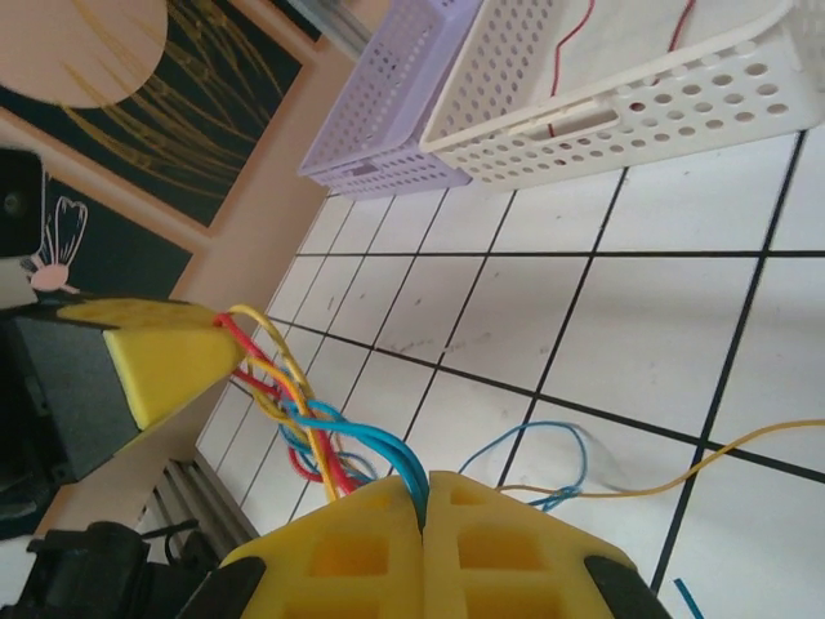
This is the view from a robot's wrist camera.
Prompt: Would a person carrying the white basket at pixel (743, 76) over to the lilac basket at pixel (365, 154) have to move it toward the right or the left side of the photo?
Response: left

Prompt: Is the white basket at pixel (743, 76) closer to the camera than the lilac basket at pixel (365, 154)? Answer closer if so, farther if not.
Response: closer

